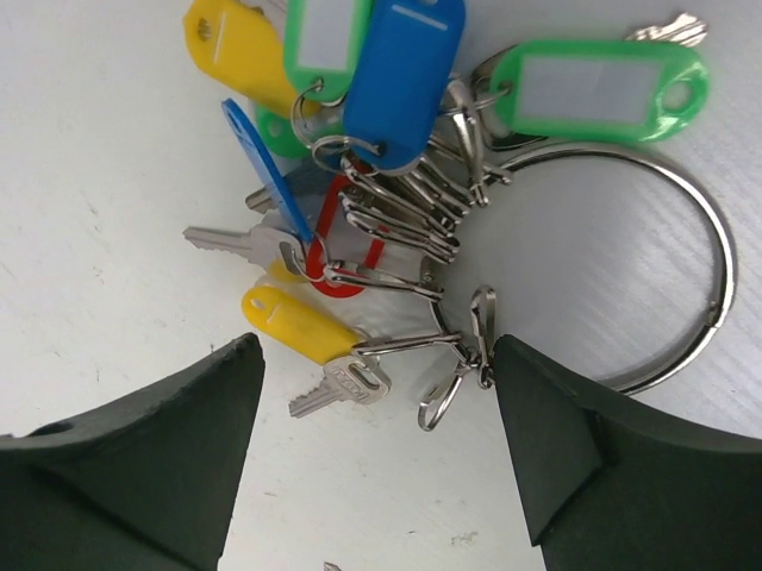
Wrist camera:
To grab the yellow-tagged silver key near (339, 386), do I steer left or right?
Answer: left
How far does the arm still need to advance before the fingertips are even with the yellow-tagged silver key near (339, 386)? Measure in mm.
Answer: 6mm
